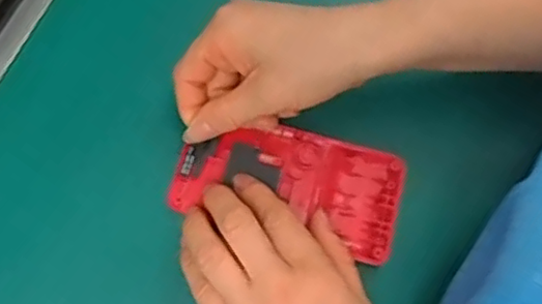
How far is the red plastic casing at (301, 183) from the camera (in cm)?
36.8
